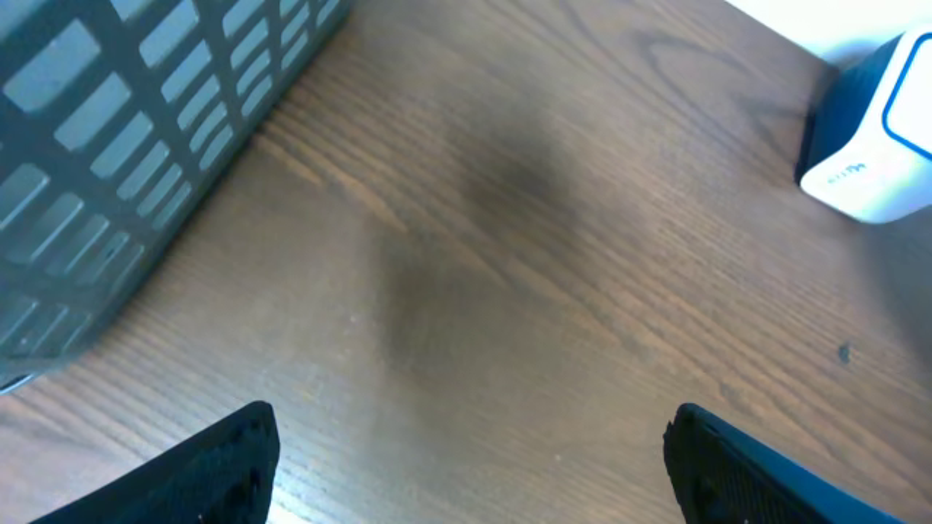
In this image, how far are the gripper's fingertips from the grey basket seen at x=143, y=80? (in millimeters) No need to be exact. Tell me briefly. Around 155 mm to the grey basket.
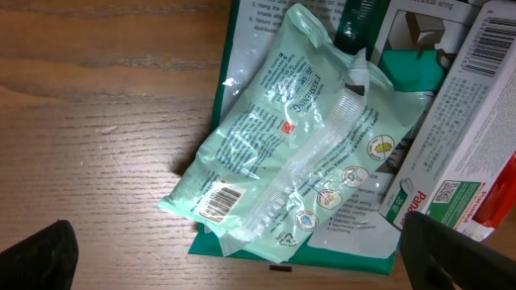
In this image, how far are the gripper's fingertips from the light green wipes pack seen at x=317, y=123? (in millimeters) No need to be exact. Reply in plain English. Around 76 mm to the light green wipes pack seen at x=317, y=123.
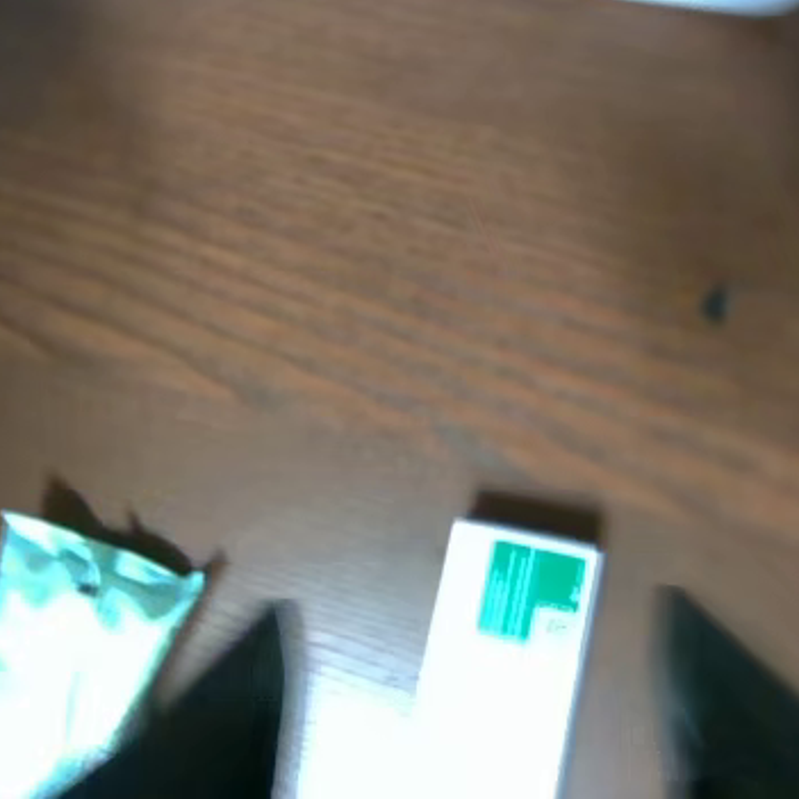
In this image, how far are the gripper's fingertips from the pale green packet? (in millimeters) No need to be exact. Tell me briefly. Around 228 mm to the pale green packet.
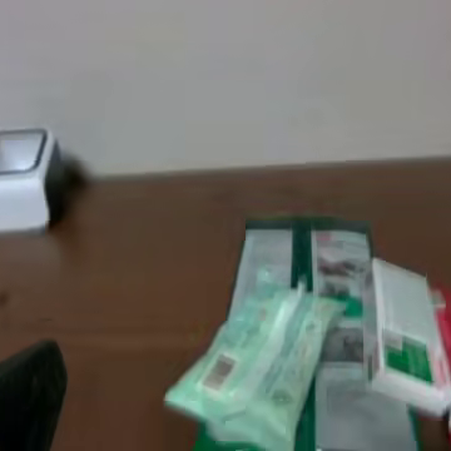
In this image, how far are the gripper's fingertips from the light green wipes pack? (in millimeters) No need to be exact. Tell me briefly. Around 171 mm to the light green wipes pack.
